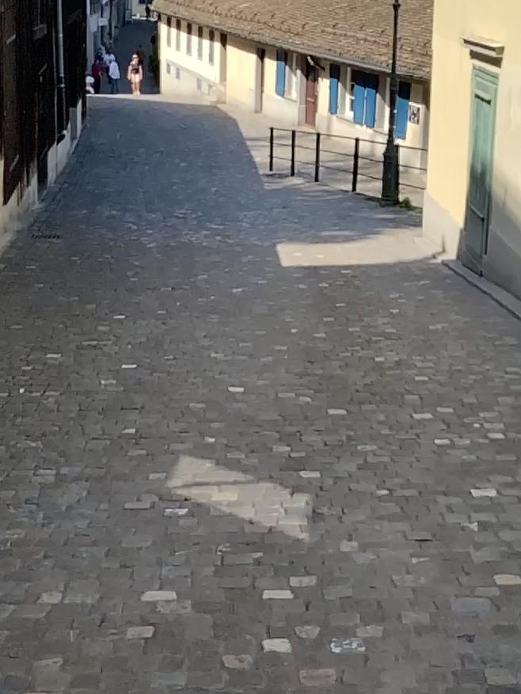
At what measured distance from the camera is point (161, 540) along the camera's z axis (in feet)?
14.1

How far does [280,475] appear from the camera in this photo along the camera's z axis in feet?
16.4

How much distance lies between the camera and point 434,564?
4.06 metres

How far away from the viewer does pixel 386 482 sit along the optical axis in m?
4.90

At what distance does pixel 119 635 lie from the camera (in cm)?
356
